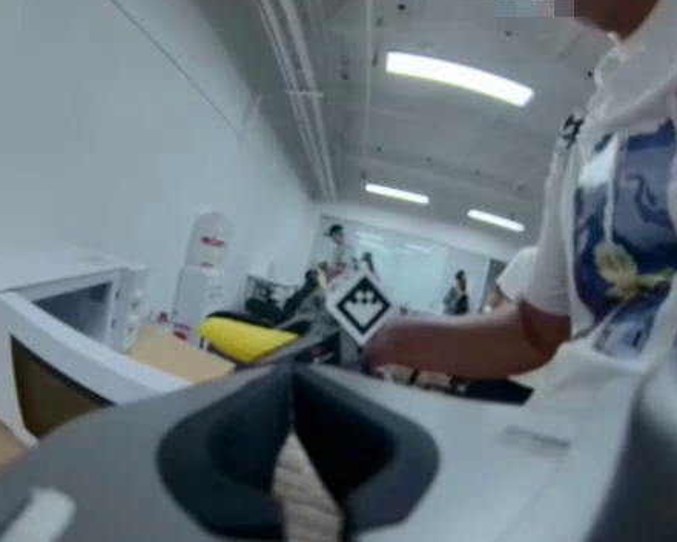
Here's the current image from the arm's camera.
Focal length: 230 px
Depth-wise, of point (312,112) and the corn @ (244,338), the nearer is the corn @ (244,338).
Point (352,284) has a depth from the camera of 27 cm.
As the crow flies, point (496,244) to point (161,117) is 681 cm.
